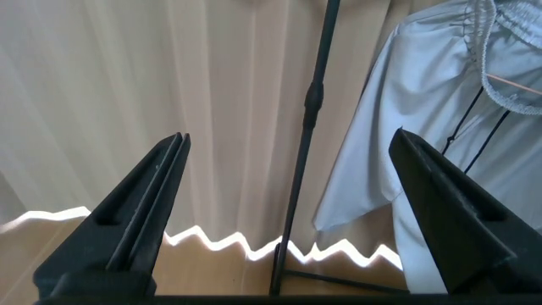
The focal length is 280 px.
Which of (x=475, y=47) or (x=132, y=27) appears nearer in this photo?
(x=475, y=47)

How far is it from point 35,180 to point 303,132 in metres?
1.00

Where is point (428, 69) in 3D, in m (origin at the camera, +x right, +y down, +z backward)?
(0.304, -0.157, -0.527)

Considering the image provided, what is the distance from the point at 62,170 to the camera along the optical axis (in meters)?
0.93

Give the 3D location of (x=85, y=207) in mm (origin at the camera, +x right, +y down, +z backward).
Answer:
(-721, 224, -1073)

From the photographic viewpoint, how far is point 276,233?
1.10 metres

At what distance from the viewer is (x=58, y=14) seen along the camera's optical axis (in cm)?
60.1

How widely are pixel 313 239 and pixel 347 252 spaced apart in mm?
217

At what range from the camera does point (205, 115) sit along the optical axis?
2.455ft

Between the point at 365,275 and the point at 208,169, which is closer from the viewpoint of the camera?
the point at 208,169

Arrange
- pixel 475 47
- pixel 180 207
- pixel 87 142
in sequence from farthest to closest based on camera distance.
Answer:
pixel 180 207 > pixel 87 142 > pixel 475 47

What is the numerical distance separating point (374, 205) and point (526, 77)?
0.52m

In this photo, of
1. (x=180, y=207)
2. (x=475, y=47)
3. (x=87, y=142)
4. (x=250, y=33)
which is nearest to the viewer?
(x=475, y=47)

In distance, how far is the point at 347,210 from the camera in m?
0.89

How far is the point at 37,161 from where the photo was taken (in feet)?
2.97

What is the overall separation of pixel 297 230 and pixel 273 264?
0.19 meters

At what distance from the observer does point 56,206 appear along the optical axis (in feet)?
3.53

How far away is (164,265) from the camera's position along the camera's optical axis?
42.74 inches

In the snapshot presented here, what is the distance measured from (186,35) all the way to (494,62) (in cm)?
59.3

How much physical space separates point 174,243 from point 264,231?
39.4 centimetres

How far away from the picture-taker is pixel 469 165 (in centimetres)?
52.1

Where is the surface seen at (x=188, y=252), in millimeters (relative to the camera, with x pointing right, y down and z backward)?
(-335, 418, -1136)

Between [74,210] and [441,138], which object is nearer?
[441,138]
